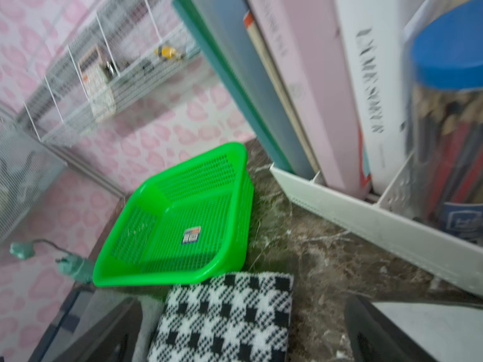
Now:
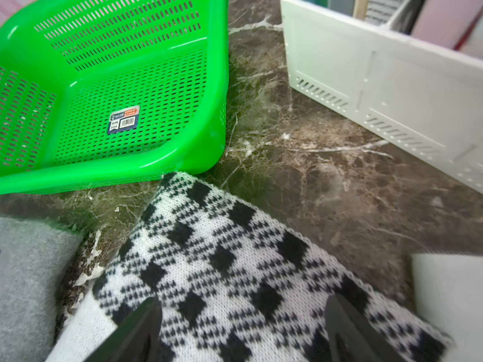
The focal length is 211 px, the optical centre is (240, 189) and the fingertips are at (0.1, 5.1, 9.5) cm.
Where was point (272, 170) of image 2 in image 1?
[281, 254]
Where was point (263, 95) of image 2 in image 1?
[275, 207]
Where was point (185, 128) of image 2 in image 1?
[220, 249]
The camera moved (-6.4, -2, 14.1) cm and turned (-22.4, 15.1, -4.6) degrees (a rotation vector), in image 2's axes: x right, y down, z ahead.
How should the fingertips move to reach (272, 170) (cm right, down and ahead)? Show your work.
Same point in image 1: (281, 254)
Lens distortion: small
With the camera's turn undone = (281, 254) rotated by (22.4, -15.1, 4.6) degrees = (222, 170)
Shift in x = 222 - 272 = -50 px
Pixels from centre = 222 - 240 = -18 px
Depth = (focal length * move right - pixels from centre * move ahead) / shift = (211 * (-6.4) - (-18) * 14.1) / (-50) = (-1350.4 - (-253.8)) / (-50) = -1096.6 / (-50) = 21.9 cm
Right of the camera ~ 3.3 cm
Down from the camera ~ -1.8 cm
From the fingertips = (right, down, depth) - fingertips = (3.3, -1.8, 21.9) - (0.1, 5.1, 9.5) = (3.2, -6.9, 12.4) cm
Would closing now pinch that exact spot? no
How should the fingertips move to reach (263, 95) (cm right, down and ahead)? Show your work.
Same point in image 1: (275, 207)
Lens distortion: small
With the camera's turn undone = (275, 207) rotated by (22.4, -15.1, 4.6) degrees = (220, 123)
Shift in x = 220 - 263 = -43 px
Pixels from centre = 220 - 240 = -20 px
Depth = (focal length * move right - pixels from centre * move ahead) / shift = (211 * (-6.4) - (-20) * 14.1) / (-43) = (-1350.4 - (-282)) / (-43) = -1068.4 / (-43) = 24.8 cm
Right of the camera ~ 2.8 cm
Down from the camera ~ -10.3 cm
From the fingertips = (right, down, depth) - fingertips = (2.8, -10.3, 24.8) - (0.1, 5.1, 9.5) = (2.7, -15.4, 15.3) cm
Would closing now pinch that exact spot? no
